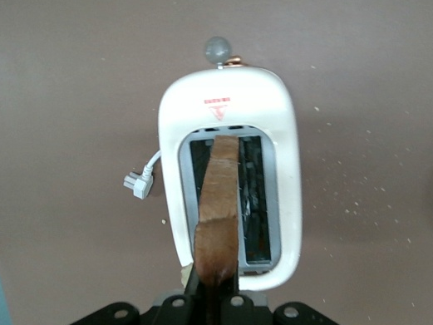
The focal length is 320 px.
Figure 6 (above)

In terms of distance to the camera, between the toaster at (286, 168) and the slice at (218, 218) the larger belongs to the toaster.
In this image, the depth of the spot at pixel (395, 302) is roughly 476 millimeters.
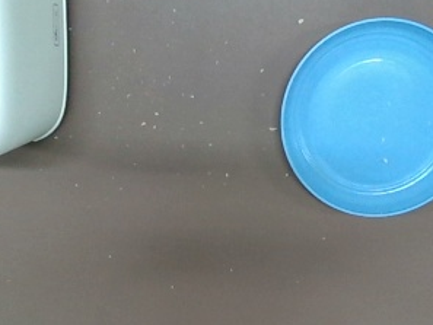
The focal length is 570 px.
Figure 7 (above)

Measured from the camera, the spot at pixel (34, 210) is 616 millimeters away.
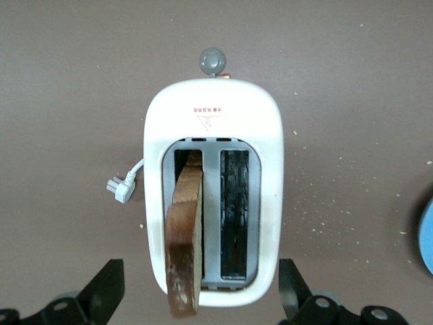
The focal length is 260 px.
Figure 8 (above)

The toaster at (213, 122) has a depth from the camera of 223 millimeters.
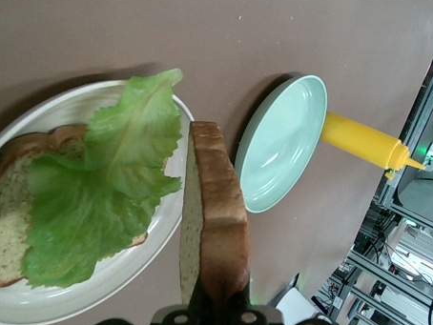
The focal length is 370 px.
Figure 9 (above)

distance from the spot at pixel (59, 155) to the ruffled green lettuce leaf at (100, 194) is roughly 39 millimeters
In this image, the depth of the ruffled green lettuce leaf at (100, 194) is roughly 263 millimeters.
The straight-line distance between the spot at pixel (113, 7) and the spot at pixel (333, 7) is 340 millimeters.
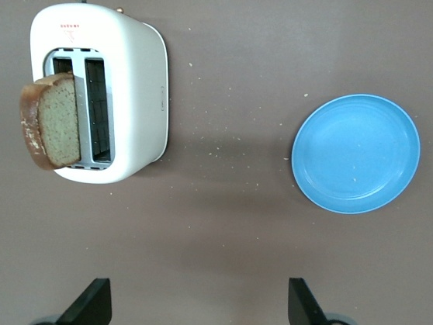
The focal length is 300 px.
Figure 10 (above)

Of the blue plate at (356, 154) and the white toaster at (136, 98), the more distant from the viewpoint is the blue plate.
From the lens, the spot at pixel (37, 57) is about 370 millimeters away.
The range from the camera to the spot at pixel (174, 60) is 506 millimeters.
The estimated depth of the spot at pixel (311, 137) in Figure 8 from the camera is 378 millimeters.
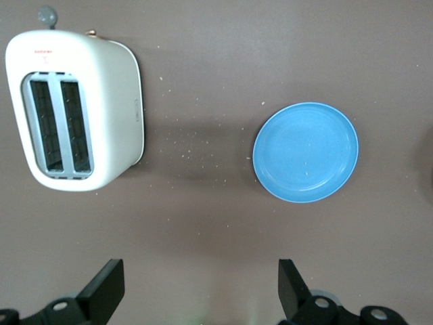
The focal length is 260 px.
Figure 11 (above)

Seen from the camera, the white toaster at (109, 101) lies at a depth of 364 millimeters.
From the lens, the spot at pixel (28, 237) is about 621 millimeters away.
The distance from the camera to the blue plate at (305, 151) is 511 millimeters.
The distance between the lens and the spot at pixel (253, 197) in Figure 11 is 556 millimeters.
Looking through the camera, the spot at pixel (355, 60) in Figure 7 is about 552 millimeters away.
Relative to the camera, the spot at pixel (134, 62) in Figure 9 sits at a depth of 281 millimeters.
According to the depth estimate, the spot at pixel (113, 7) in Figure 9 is 249 millimeters from the camera.
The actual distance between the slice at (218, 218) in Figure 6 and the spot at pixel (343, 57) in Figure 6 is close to 345 millimeters.
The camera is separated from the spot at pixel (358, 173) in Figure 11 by 528 millimeters.
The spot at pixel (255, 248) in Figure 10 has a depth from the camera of 573 millimeters.
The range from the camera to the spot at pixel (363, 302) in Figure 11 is 627 millimeters.
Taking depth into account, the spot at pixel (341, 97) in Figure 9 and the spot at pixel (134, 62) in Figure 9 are 474 millimeters apart.
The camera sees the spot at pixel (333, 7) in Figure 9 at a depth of 480 millimeters.
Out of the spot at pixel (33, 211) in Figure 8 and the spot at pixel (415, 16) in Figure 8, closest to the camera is the spot at pixel (415, 16) in Figure 8.
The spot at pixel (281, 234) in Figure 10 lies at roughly 558 millimeters from the camera.
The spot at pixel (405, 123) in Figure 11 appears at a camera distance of 493 millimeters.
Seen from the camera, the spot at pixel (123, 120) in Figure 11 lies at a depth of 412 millimeters.
